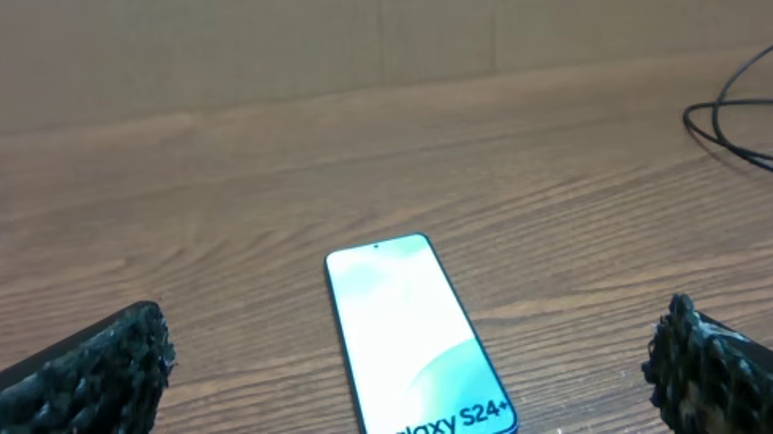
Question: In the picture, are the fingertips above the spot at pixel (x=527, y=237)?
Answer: no

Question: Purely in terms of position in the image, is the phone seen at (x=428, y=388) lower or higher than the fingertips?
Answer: lower

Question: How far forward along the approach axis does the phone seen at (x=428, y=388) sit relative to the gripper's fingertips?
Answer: 11.4cm

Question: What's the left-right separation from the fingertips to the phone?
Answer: 0.4cm right

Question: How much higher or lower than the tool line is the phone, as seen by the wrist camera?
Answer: 15.6cm down

